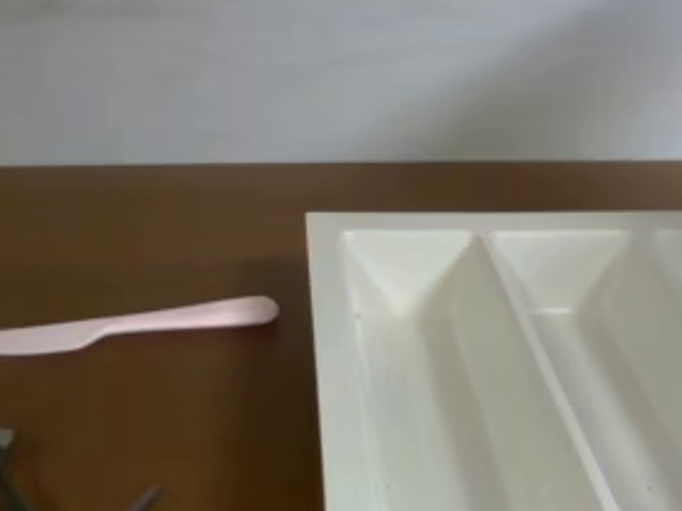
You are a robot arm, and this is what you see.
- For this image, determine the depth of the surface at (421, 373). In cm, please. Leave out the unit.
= 40.6
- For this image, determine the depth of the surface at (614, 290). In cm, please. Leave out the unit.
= 44.4
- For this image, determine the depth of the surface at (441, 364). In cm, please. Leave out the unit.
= 41.5
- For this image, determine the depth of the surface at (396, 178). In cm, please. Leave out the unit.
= 61.6
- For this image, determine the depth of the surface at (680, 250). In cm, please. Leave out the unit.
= 44.7
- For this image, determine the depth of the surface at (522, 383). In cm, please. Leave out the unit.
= 34.8
